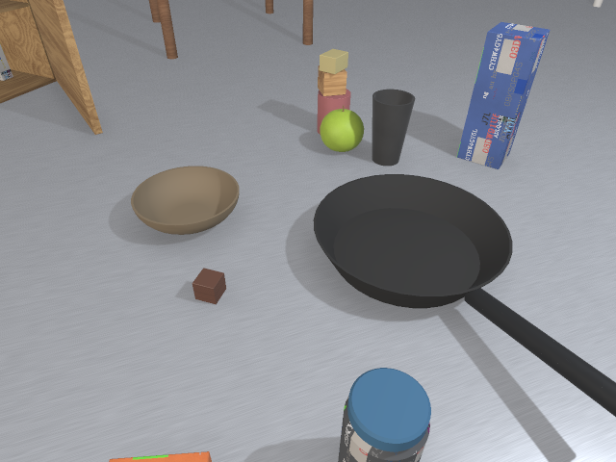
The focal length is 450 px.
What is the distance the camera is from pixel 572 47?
1283 mm

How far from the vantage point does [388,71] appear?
1112 mm

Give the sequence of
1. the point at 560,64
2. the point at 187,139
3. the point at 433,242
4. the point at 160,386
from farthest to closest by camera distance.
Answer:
the point at 560,64 → the point at 187,139 → the point at 433,242 → the point at 160,386

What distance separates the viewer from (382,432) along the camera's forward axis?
11.31 inches

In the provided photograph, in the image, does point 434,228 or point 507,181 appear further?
point 507,181

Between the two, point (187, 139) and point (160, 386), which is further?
point (187, 139)

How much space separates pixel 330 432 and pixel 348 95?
22.96 inches

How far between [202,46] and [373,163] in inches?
29.73

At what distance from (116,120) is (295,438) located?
72.7 cm

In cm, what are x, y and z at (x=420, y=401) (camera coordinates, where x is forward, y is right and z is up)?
(30.4, 7.6, -11.6)

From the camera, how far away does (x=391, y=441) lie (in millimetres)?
284

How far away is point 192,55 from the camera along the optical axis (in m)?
1.195

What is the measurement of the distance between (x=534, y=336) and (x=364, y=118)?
593 millimetres

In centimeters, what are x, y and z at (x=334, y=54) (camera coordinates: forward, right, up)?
(76.3, 4.5, 30.1)

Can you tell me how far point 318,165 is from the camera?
2.474 ft

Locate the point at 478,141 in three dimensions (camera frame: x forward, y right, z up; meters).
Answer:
(0.741, 0.282, 0.149)

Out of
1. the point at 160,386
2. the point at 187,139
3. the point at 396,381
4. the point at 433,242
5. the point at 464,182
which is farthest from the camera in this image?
the point at 187,139

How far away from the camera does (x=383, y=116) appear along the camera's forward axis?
2.281 ft

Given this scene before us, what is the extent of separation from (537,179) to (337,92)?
1.197 ft

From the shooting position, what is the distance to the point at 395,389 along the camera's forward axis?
0.311 metres

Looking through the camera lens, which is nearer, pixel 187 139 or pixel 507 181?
pixel 507 181

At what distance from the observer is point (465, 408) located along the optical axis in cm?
41.3

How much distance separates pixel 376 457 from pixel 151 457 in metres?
0.177
